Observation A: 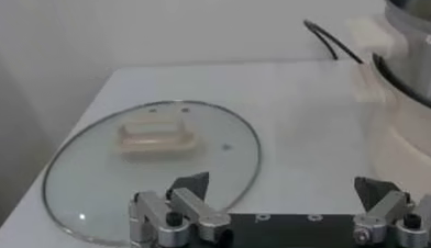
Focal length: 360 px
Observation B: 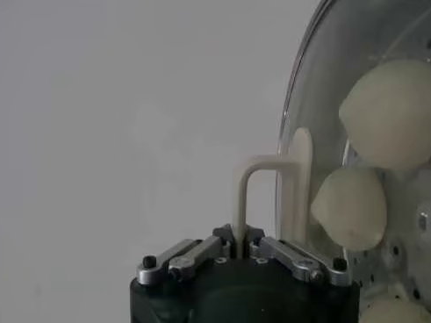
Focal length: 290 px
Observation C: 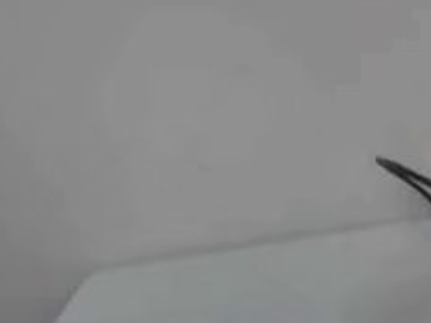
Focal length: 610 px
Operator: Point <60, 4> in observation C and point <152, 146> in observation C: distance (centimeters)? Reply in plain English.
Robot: Close to 18.5 cm.
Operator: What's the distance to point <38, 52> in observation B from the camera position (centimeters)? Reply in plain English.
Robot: I'd estimate 50.0 cm.
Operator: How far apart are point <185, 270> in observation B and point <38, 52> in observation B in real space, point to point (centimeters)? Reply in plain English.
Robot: Around 51.6 cm, point to point.
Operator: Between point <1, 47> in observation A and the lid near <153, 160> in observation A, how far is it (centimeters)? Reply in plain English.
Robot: Estimated: 48.4 cm.
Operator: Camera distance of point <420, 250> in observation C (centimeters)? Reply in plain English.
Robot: Roughly 65.9 cm.
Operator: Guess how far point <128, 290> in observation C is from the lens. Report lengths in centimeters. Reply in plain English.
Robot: The camera is 73.3 cm from point <128, 290> in observation C.
